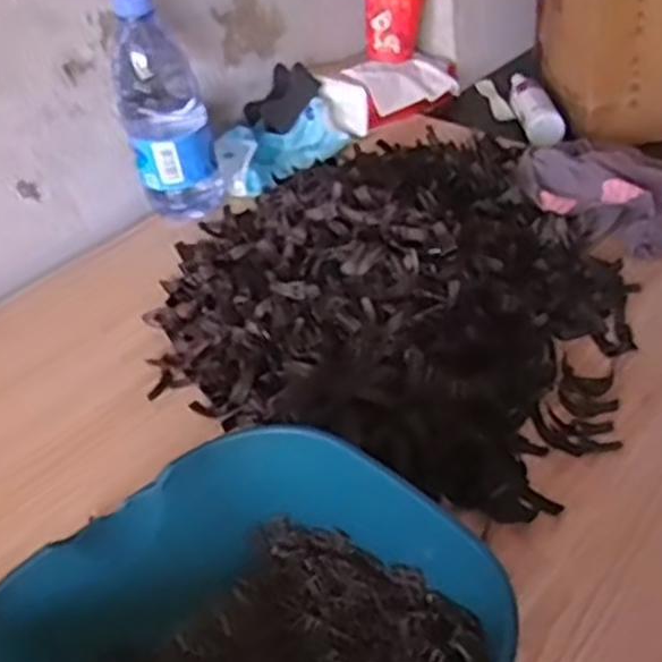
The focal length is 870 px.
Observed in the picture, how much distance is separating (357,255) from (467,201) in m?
0.14

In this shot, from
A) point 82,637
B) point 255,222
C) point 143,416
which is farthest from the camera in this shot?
point 255,222

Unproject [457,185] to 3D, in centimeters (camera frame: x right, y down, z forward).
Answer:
(10.7, -12.2, 72.8)

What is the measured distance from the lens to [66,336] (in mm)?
713

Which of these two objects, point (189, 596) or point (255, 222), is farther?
point (255, 222)

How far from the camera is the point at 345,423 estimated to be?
1.733ft

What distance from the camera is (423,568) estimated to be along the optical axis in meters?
0.43

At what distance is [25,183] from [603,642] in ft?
1.93

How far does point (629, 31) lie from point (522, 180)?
7.59 inches

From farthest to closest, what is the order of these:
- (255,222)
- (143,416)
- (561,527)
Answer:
1. (255,222)
2. (143,416)
3. (561,527)

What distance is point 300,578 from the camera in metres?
0.47

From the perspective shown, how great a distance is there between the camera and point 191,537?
0.47m

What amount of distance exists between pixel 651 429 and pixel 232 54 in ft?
1.84

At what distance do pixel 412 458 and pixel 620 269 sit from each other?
269 mm

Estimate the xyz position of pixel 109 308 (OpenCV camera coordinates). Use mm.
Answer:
(-174, -17, 725)

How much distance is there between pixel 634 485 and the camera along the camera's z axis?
506 millimetres

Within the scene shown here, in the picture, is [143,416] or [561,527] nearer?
[561,527]

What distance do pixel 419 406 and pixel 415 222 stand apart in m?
0.18

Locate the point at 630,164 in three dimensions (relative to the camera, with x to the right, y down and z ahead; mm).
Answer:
(247, -137, 694)

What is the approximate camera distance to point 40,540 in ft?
1.79

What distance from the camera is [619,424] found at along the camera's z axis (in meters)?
0.54

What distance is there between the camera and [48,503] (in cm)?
57.3
